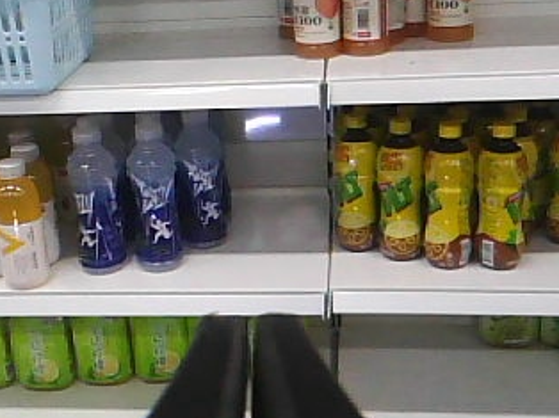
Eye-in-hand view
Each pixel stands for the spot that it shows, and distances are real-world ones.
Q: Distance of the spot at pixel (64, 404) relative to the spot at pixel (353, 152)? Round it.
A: approx. 62 centimeters
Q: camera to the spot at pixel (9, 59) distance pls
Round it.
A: approx. 107 centimeters
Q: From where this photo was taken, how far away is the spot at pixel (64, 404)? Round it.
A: approx. 141 centimeters
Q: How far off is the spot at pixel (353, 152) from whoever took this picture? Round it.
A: approx. 125 centimeters
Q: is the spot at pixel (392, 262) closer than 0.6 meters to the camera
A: no
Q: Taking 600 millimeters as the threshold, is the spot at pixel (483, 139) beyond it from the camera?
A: yes
